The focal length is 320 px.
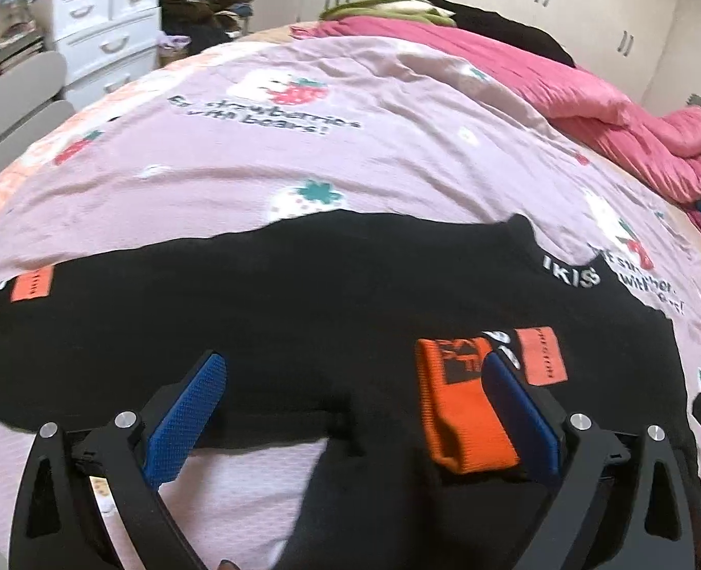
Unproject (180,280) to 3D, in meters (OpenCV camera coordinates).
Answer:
(-0.106, -0.002, 0.177)

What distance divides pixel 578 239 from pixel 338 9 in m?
1.06

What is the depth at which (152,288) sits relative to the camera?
0.17 metres

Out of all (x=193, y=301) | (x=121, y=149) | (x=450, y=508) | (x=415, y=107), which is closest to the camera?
(x=450, y=508)

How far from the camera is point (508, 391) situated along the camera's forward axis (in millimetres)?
91

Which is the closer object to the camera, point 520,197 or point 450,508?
point 450,508

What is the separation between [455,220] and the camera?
0.898 ft

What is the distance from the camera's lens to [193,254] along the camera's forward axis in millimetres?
190

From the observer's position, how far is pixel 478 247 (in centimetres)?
24.7

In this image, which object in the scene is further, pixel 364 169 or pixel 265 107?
pixel 265 107

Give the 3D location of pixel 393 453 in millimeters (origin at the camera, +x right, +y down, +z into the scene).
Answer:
(21, 84, 141)

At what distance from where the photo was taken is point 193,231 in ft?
0.69

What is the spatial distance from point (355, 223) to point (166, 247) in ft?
0.45

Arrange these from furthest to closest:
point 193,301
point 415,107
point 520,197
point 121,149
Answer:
1. point 415,107
2. point 520,197
3. point 121,149
4. point 193,301

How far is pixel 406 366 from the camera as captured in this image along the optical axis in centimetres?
17.2

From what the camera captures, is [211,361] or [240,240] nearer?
[211,361]

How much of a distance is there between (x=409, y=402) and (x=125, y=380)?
0.509 ft

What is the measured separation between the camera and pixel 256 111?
33.9 cm

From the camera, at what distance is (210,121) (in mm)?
308

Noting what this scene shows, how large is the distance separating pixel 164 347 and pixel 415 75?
55.2cm

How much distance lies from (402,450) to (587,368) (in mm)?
177

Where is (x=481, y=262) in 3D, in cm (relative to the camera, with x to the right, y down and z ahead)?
(10.5, -1.8, 23.8)

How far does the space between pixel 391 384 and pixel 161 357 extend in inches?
4.94
